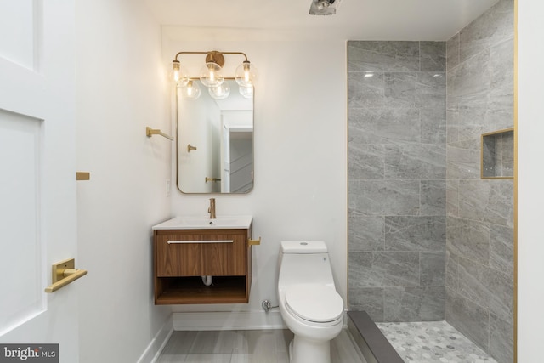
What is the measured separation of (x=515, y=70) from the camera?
76 centimetres

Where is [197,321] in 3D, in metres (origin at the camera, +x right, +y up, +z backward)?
(-0.63, -1.20, -2.30)

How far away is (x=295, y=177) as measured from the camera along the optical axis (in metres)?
2.35

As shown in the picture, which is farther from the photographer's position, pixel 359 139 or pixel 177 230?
pixel 359 139

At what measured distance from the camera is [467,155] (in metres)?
2.11

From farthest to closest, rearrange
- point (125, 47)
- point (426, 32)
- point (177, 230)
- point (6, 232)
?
1. point (426, 32)
2. point (177, 230)
3. point (125, 47)
4. point (6, 232)

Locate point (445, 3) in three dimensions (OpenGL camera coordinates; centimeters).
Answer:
(120, 123, -187)

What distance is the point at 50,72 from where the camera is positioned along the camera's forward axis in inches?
28.6

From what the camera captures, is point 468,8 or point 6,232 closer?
point 6,232

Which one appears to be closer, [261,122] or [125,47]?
[125,47]

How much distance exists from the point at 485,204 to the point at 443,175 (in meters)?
0.46

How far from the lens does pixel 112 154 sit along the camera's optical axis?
4.57 ft

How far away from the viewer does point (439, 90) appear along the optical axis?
234 centimetres

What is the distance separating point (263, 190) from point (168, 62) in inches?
52.9

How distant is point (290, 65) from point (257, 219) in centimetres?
137

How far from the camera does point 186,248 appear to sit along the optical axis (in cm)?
182

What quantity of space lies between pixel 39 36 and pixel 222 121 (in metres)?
1.65

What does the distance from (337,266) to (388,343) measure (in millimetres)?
653

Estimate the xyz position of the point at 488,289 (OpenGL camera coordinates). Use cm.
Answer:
(153, -76, -190)

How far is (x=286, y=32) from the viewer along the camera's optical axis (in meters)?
2.21

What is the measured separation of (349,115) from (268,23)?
0.99 m

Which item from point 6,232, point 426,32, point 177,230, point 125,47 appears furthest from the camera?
point 426,32

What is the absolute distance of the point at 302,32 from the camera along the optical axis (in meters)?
2.22
